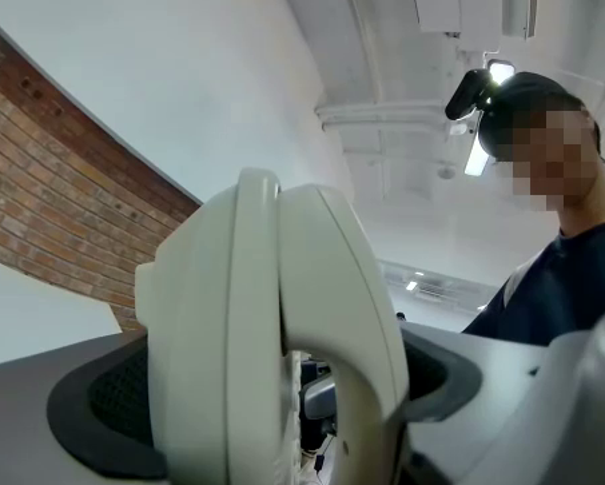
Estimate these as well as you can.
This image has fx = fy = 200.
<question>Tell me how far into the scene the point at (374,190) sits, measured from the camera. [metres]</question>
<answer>2.95</answer>
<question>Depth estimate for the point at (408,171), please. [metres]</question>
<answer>2.37</answer>
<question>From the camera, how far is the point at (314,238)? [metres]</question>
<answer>0.09</answer>
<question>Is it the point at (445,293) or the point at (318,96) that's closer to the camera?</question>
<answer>point at (318,96)</answer>
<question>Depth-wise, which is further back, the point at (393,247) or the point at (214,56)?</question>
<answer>point at (393,247)</answer>
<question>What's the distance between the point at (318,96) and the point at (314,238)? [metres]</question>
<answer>2.08</answer>
